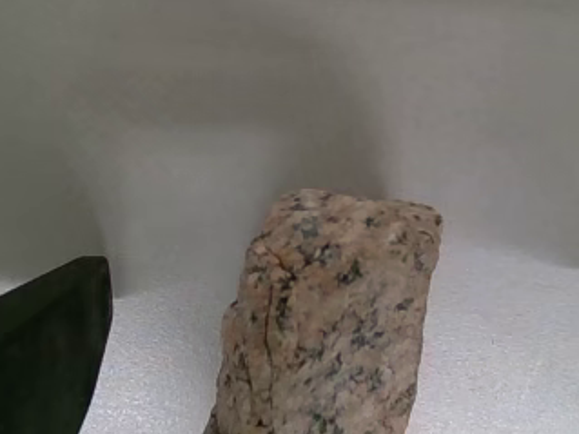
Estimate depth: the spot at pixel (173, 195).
Around 11.5 centimetres.
